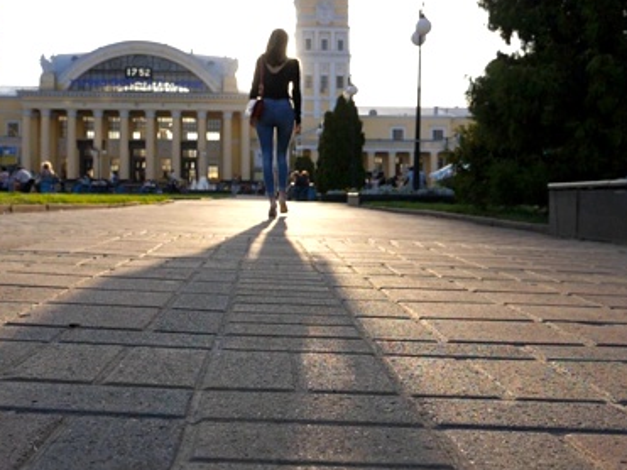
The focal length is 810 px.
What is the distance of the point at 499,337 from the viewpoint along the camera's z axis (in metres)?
3.43

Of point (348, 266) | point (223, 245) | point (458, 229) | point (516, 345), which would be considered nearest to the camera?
point (516, 345)

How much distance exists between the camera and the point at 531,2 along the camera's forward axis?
13.8 metres

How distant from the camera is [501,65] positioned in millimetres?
13514

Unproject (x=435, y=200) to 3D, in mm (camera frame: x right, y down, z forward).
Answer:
(4426, -1271, 29777)

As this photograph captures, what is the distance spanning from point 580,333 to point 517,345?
469 millimetres

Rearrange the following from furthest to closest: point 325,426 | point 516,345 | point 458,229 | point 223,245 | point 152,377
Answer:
point 458,229 → point 223,245 → point 516,345 → point 152,377 → point 325,426

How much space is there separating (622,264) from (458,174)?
29.0 ft

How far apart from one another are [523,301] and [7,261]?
3359 millimetres

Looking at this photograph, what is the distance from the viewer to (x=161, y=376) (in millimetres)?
2548

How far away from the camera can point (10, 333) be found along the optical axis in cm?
307

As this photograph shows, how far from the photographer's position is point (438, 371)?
277cm

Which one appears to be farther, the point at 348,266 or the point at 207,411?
the point at 348,266

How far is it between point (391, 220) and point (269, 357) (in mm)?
12345

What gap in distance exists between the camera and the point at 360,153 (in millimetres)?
45351

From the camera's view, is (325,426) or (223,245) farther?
(223,245)

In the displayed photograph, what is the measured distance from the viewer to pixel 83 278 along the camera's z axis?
4733 millimetres

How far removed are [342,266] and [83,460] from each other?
167 inches

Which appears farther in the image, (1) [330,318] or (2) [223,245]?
(2) [223,245]

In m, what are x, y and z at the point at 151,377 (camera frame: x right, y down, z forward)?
(-0.51, 0.45, 2.52)

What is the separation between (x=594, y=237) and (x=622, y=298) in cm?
579

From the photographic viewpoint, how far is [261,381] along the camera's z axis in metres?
2.53

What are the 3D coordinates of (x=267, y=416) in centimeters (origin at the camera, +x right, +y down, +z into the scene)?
(-12, 49, 218)
